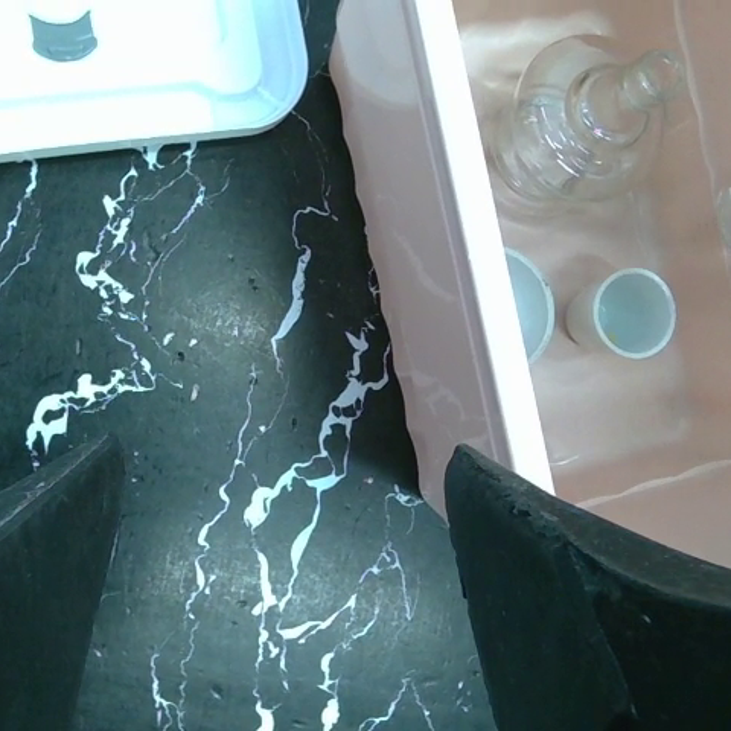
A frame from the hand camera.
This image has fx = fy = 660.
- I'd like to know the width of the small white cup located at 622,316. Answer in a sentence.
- The real width of the small white cup located at 622,316 is roughly 49 millimetres.
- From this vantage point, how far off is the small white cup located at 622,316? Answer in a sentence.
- The small white cup located at 622,316 is at a depth of 333 millimetres.
